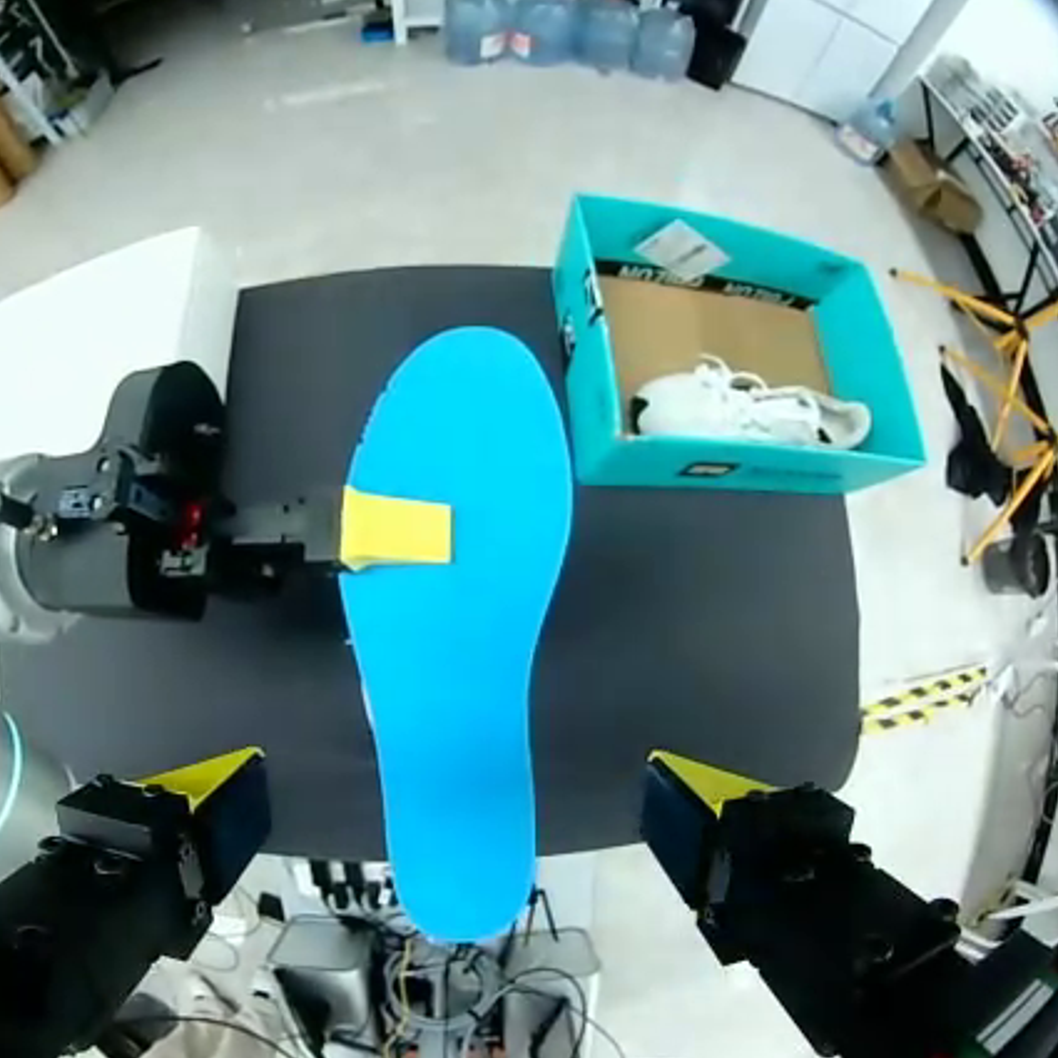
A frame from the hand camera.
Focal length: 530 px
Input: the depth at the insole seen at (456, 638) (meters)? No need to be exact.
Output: 0.19 meters
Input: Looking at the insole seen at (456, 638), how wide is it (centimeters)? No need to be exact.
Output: 7 centimeters
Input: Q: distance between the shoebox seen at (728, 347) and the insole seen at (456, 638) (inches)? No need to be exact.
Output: 24 inches
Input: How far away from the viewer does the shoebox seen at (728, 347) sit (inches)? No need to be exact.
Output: 23 inches
